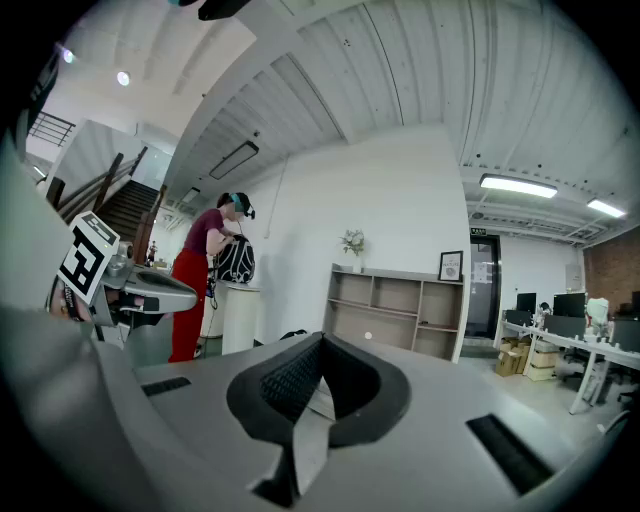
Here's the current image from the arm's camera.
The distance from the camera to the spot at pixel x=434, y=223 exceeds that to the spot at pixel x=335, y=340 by 877 millimetres.
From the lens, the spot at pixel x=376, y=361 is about 62 millimetres away.
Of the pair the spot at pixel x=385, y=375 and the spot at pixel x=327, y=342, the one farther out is the spot at pixel x=327, y=342.
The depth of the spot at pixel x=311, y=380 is 81 millimetres.
